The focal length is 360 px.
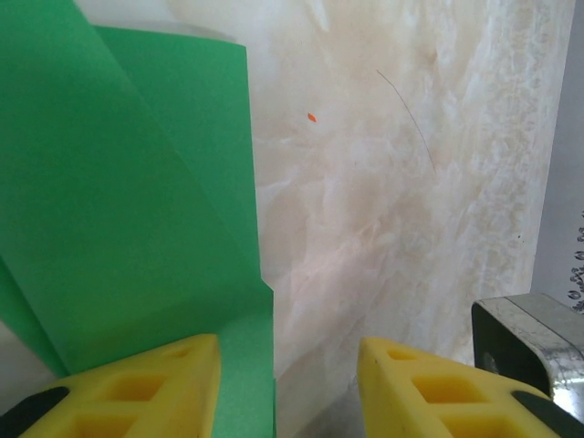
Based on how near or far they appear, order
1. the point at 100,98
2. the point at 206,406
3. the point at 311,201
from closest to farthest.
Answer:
1. the point at 100,98
2. the point at 206,406
3. the point at 311,201

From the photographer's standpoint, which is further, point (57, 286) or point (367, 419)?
point (367, 419)

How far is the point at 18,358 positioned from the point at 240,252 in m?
0.047

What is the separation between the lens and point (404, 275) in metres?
0.182

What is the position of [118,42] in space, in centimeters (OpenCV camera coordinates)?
(-3.0, -3.2, 6.3)

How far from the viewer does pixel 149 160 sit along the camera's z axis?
0.069 meters

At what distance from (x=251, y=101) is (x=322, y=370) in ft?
0.340

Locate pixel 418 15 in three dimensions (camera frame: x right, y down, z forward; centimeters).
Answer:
(5.7, -8.9, 15.3)

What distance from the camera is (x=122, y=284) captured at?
0.070 meters

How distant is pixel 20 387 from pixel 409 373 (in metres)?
0.075

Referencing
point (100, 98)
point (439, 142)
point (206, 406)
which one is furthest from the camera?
point (439, 142)

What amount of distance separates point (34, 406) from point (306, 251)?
82 millimetres

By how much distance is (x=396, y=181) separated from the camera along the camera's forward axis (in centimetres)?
16.0

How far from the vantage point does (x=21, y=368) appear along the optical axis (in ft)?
0.217

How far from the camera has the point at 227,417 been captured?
98 millimetres

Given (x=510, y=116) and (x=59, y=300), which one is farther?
(x=510, y=116)

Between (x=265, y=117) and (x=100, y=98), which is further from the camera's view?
(x=265, y=117)

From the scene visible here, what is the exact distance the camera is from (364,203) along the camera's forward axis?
0.144 metres

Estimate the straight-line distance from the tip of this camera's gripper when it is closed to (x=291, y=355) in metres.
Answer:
0.034

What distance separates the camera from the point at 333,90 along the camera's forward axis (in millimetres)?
119

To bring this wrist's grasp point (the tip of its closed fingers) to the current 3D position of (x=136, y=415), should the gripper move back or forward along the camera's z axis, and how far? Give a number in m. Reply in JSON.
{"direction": "back", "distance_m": 0.035}

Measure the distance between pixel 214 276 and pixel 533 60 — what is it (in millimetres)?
356

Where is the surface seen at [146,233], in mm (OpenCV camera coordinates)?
(-28, 2, 71)

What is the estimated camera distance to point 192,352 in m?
0.080

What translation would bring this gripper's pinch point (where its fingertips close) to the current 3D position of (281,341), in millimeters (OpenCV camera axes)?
(-2, 6, 26)

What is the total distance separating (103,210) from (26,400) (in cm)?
3.5

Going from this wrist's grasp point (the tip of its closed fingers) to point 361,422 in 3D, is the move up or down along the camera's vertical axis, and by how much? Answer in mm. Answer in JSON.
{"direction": "down", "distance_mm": 63}
